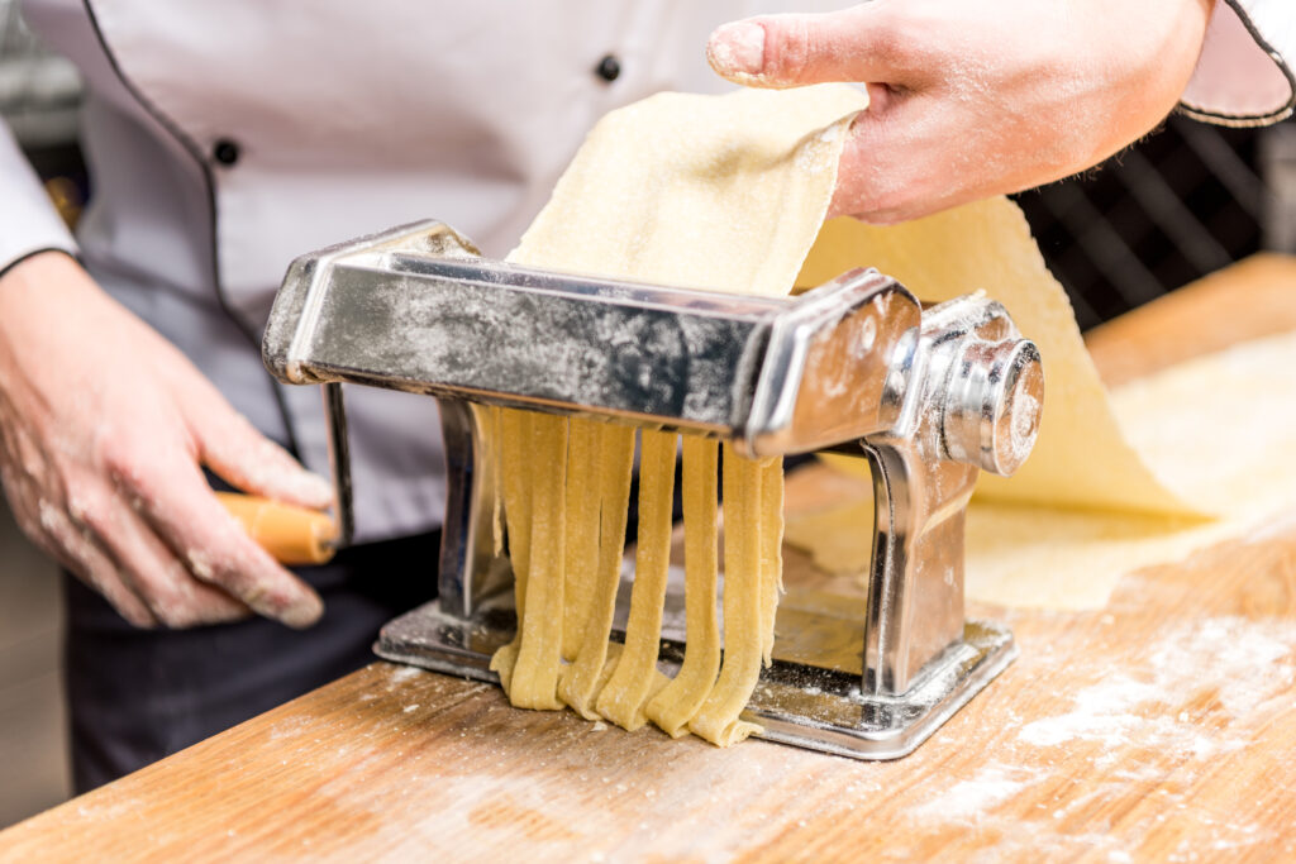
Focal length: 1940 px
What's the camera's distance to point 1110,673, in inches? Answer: 23.4 in
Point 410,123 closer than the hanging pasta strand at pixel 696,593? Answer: no
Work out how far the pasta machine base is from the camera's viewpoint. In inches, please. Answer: 22.3 in
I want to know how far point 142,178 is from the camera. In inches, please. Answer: 29.5 in
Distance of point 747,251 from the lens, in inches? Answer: 21.4 in
